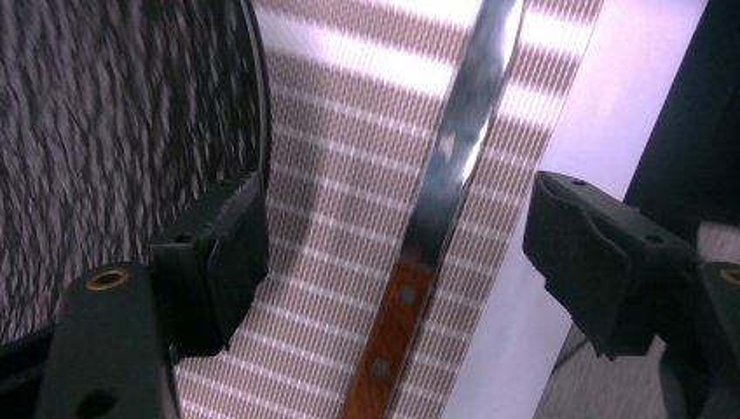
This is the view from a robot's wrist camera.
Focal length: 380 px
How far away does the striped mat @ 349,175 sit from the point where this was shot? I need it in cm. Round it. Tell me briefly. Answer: The distance between the lens and the striped mat @ 349,175 is 13cm.
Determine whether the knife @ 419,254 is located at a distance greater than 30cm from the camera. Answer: No
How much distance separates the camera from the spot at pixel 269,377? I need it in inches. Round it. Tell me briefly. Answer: Measured from the camera, the spot at pixel 269,377 is 6in away.
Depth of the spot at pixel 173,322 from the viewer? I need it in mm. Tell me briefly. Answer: The spot at pixel 173,322 appears at a camera distance of 72mm.
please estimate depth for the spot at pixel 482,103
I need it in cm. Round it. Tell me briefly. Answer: From where the picture was taken, the spot at pixel 482,103 is about 12cm away.
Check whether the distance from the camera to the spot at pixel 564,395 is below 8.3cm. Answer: No
